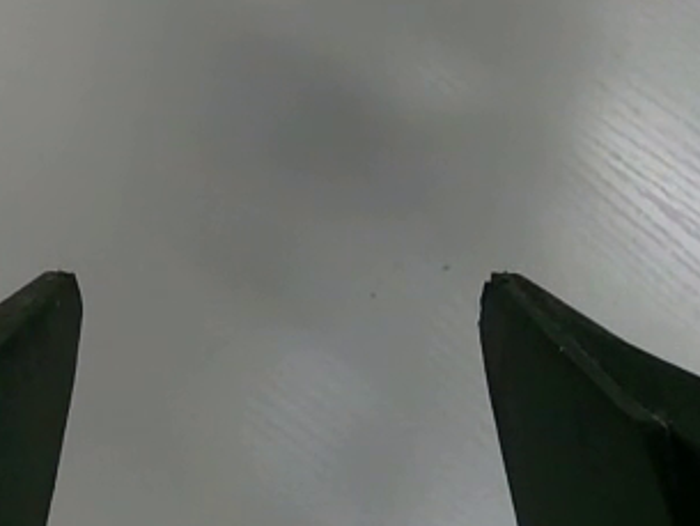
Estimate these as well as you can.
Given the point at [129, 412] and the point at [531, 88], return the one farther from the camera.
the point at [129, 412]
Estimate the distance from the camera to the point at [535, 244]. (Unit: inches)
11.8 inches
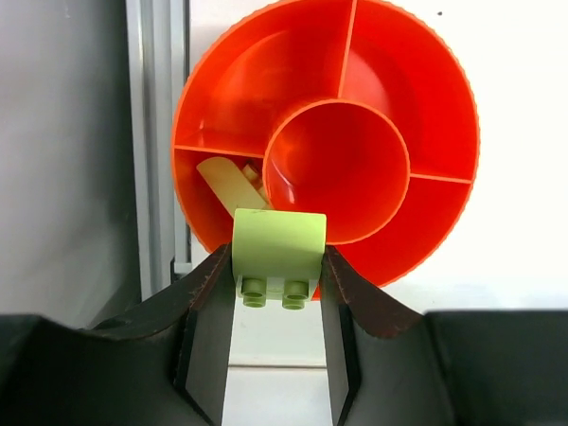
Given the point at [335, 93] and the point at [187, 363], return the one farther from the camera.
the point at [335, 93]
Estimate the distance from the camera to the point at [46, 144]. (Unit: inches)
10.9 inches
